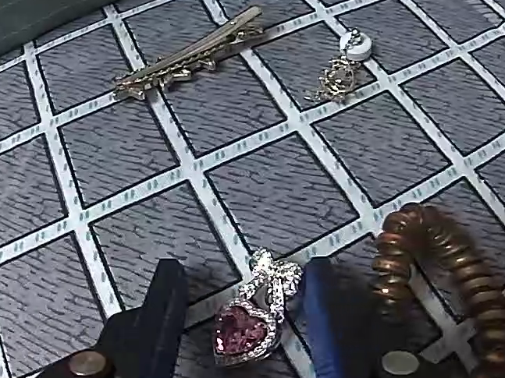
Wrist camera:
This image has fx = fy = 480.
What does the purple heart stone seen at <236, 331> measure across?

0.012 meters.

What's the range from the camera to the purple heart stone seen at <236, 331>?
A. 0.775 meters
B. 0.223 meters
C. 0.120 meters
D. 0.416 meters

C

